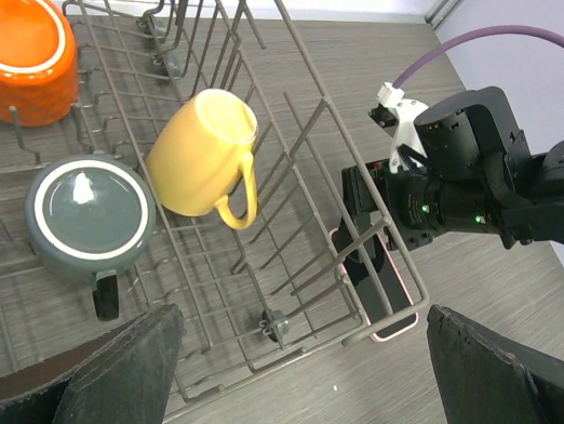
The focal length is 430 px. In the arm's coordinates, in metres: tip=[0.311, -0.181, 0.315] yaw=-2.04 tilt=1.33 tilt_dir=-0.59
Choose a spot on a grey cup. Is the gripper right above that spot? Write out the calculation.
Grey cup: pixel (91, 215)
Spot straight below the gripper: (172, 400)
Error right in the image ≈ -0.088 m
Error up in the image ≈ 0.105 m
Image right, in the arm's axes = (cos(yaw), sin(yaw)) = (cos(-2.04), sin(-2.04)) = (-0.452, -0.892)
Image up, in the arm's axes = (-sin(yaw), cos(yaw)) = (0.892, -0.452)
Move = error right × image right + error up × image up = -0.088 × (-0.452, -0.892) + 0.105 × (0.892, -0.452) = (0.133, 0.031) m
Target = tip + move = (0.311, -0.181) + (0.133, 0.031) = (0.444, -0.150) m
Distance to move = √(0.133² + 0.031²) = 0.137 m
Lined up (within 0.02 m)? 0.137 ≥ 0.02, so no
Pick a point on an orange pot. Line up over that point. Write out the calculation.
Orange pot: pixel (15, 48)
Spot straight below the gripper: (172, 400)
Error right in the image ≈ -0.165 m
Error up in the image ≈ 0.238 m
Image right, in the arm's axes = (cos(yaw), sin(yaw)) = (cos(-2.04), sin(-2.04)) = (-0.452, -0.892)
Image up, in the arm's axes = (-sin(yaw), cos(yaw)) = (0.892, -0.452)
Move = error right × image right + error up × image up = -0.165 × (-0.452, -0.892) + 0.238 × (0.892, -0.452) = (0.287, 0.040) m
Target = tip + move = (0.311, -0.181) + (0.287, 0.040) = (0.598, -0.141) m
Distance to move = √(0.287² + 0.040²) = 0.290 m
Lined up to begin with (within 0.02 m)? 0.290 ≥ 0.02, so no
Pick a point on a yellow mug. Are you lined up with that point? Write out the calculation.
Yellow mug: pixel (204, 150)
Spot straight below the gripper: (172, 400)
Error right in the image ≈ -0.018 m, after correcting for the viewing angle (in raw pixels, the point is right of the landing spot)
Error up in the image ≈ 0.178 m
Image right, in the arm's axes = (cos(yaw), sin(yaw)) = (cos(-2.04), sin(-2.04)) = (-0.452, -0.892)
Image up, in the arm's axes = (-sin(yaw), cos(yaw)) = (0.892, -0.452)
Move = error right × image right + error up × image up = -0.018 × (-0.452, -0.892) + 0.178 × (0.892, -0.452) = (0.167, -0.064) m
Target = tip + move = (0.311, -0.181) + (0.167, -0.064) = (0.478, -0.245) m
Distance to move = √(0.167² + (-0.064)²) = 0.179 m
Lined up (within 0.02 m)? 0.179 ≥ 0.02, so no
